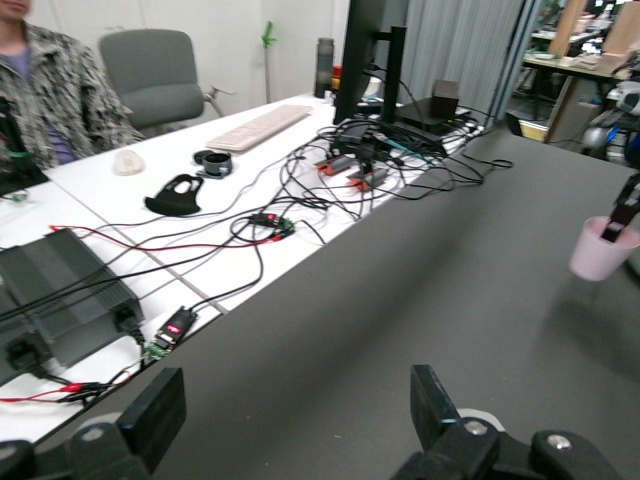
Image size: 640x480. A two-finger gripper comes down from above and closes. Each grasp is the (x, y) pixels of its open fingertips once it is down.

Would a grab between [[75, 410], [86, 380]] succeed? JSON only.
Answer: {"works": true}

